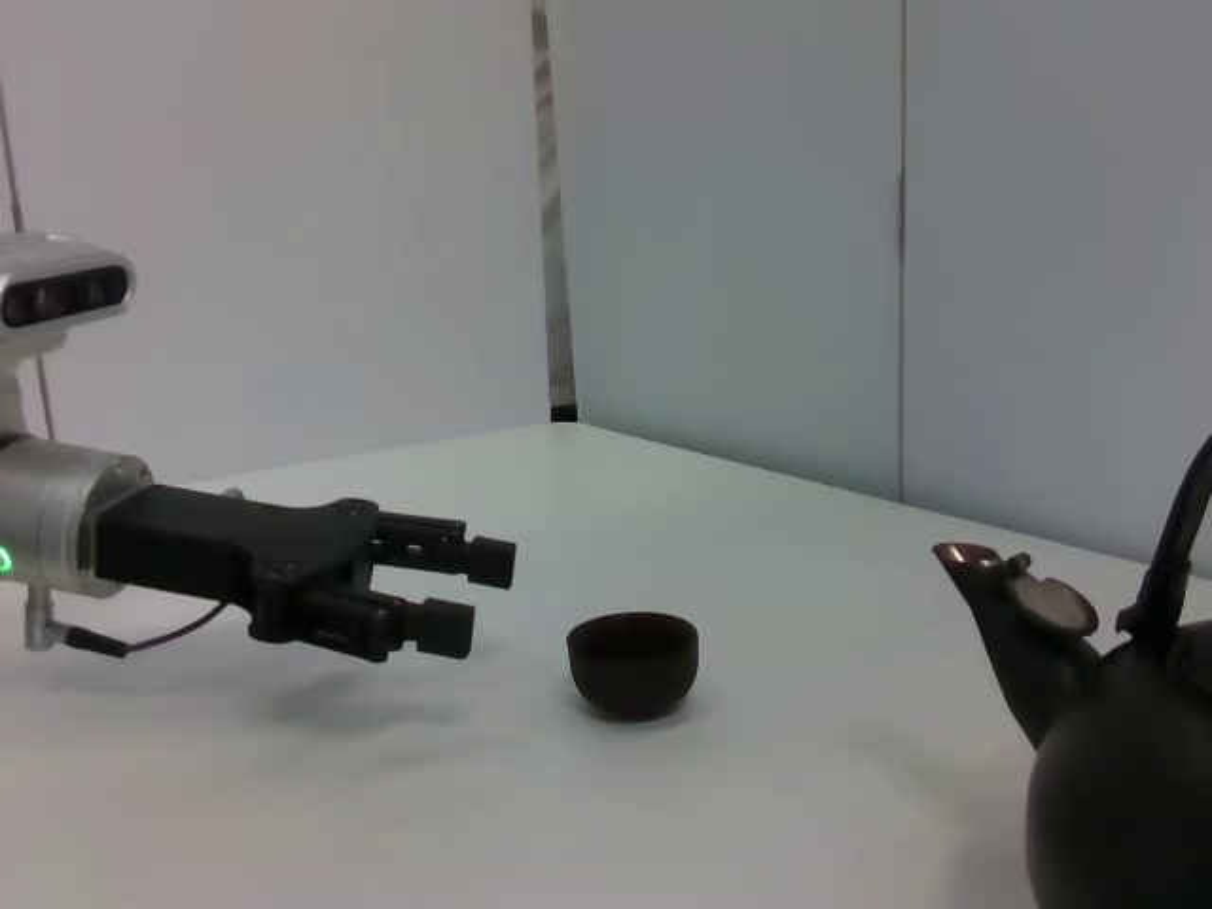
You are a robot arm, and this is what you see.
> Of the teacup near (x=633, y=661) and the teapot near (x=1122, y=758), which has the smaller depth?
The teapot.
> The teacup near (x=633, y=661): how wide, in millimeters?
48 mm.
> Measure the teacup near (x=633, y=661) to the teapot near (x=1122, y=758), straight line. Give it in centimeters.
19.9 cm.
